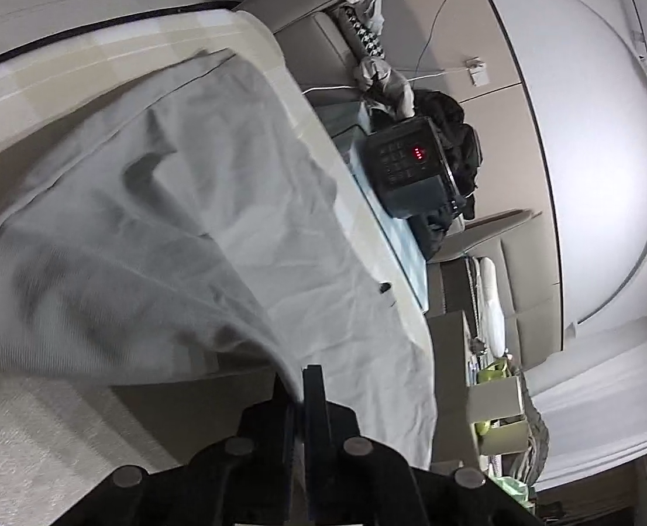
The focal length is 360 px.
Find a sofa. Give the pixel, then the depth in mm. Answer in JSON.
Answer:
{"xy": [309, 13], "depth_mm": 1295}

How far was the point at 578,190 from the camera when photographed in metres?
2.448

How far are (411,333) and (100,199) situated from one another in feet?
1.913

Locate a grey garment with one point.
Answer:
(169, 241)

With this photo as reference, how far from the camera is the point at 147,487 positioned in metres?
0.061

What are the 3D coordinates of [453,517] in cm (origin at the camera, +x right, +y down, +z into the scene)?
(2.9, 5.3, 5.9)

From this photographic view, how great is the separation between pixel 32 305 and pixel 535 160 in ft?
9.836

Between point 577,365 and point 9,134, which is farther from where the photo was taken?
point 577,365

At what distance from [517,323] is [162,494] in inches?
158.37

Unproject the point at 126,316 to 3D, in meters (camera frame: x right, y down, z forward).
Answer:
(-0.083, 0.022, 0.136)

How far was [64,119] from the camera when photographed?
160 mm

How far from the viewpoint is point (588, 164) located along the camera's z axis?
227.8cm

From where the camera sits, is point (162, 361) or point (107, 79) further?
point (107, 79)

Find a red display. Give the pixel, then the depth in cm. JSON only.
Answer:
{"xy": [420, 153], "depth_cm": 97.4}

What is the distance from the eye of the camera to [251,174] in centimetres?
29.7

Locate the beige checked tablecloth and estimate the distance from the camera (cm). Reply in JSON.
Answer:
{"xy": [17, 475], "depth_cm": 8.5}

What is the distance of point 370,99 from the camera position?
1.437 m

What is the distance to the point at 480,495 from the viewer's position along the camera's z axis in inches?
2.43

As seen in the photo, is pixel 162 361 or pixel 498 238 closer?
pixel 162 361

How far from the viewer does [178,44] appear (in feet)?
0.902

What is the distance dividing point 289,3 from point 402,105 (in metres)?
0.668
